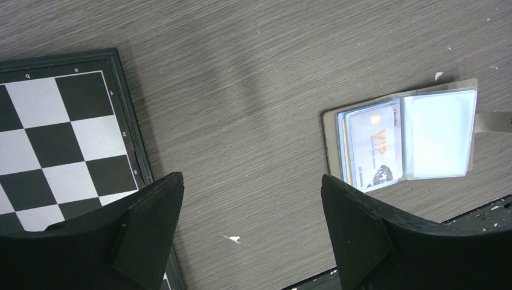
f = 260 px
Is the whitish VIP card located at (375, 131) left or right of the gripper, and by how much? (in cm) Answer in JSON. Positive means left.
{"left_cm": -12.6}
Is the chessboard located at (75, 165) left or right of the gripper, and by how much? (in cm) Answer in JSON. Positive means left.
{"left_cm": 15.3}
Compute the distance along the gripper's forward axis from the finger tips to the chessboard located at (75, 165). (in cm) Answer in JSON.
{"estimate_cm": 4.9}
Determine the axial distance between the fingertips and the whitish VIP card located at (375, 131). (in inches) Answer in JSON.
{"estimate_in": 3.9}
